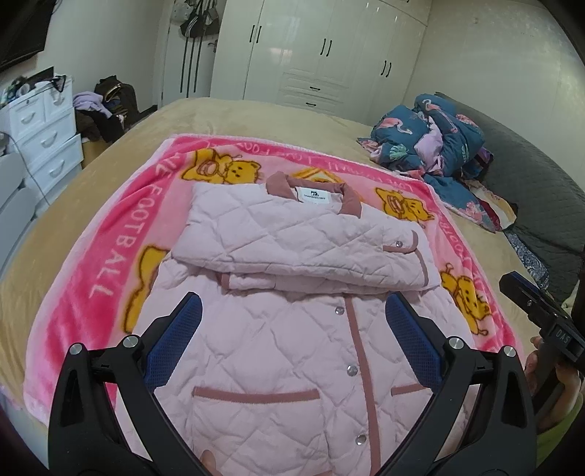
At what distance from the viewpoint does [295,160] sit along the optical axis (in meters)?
0.73

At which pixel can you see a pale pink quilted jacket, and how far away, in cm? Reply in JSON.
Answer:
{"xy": [293, 330], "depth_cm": 28.1}

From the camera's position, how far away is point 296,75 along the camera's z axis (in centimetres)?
210.5

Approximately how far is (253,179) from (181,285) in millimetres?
377

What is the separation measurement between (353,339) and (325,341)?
1.67 inches

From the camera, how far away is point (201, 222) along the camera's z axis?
339mm

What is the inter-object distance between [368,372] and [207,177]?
21.69 inches

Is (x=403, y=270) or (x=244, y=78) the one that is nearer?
(x=403, y=270)

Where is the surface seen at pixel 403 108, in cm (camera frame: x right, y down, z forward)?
(65.5, -73.5, 106.5)

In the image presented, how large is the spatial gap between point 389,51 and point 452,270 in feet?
9.22

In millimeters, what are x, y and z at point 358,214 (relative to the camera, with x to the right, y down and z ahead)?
(155, -45, 518)

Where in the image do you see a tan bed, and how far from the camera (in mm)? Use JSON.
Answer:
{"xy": [256, 121], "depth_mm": 1063}

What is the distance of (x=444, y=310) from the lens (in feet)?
1.13

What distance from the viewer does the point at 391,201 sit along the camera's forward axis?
68.7cm

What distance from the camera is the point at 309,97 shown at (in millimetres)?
2308

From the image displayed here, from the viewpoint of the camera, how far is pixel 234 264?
0.31 metres

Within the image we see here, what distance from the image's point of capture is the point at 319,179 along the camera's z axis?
0.68 metres

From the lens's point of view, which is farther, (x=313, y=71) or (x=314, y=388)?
(x=313, y=71)

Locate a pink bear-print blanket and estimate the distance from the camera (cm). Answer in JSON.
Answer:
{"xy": [121, 234], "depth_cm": 34.1}

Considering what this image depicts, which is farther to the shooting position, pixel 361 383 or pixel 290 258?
pixel 290 258
